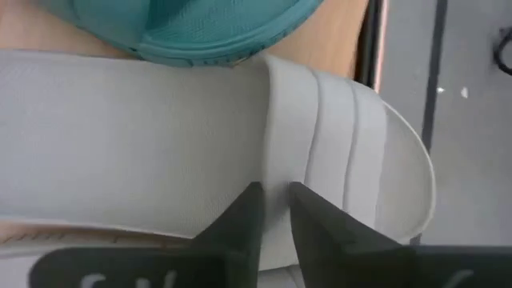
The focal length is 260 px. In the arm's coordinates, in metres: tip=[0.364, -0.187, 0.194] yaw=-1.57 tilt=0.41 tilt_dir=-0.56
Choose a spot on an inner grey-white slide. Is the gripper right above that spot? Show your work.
Inner grey-white slide: at (139, 140)
Where the gripper would land: (278, 190)
Offset right in the picture ≈ -0.060 m
Offset up in the picture ≈ 0.022 m
Picture right, in the arm's axes = (cos(yaw), sin(yaw)) = (cos(-1.57), sin(-1.57)) = (0.001, -1.000)
Picture up, in the arm's axes = (-sin(yaw), cos(yaw)) = (1.000, 0.001)
Move = offset right × picture right + offset up × picture up = -0.060 × (0.001, -1.000) + 0.022 × (1.000, 0.001) = (0.022, 0.060) m
New position = tip + move = (0.364, -0.187) + (0.022, 0.060) = (0.386, -0.127) m
Length of the move = √(0.022² + 0.060²) = 0.064 m
Lined up (within 0.02 m)? 0.064 ≥ 0.02, so no
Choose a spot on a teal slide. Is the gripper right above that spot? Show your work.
Teal slide: at (186, 33)
Where the gripper would land: (278, 190)
Offset right in the picture ≈ -0.038 m
Offset up in the picture ≈ 0.066 m
Picture right, in the arm's axes = (cos(yaw), sin(yaw)) = (cos(-1.57), sin(-1.57)) = (0.001, -1.000)
Picture up, in the arm's axes = (-sin(yaw), cos(yaw)) = (1.000, 0.001)
Move = offset right × picture right + offset up × picture up = -0.038 × (0.001, -1.000) + 0.066 × (1.000, 0.001) = (0.066, 0.038) m
New position = tip + move = (0.364, -0.187) + (0.066, 0.038) = (0.430, -0.149) m
Length of the move = √(0.066² + 0.038²) = 0.076 m
Lined up (within 0.02 m)? 0.076 ≥ 0.02, so no
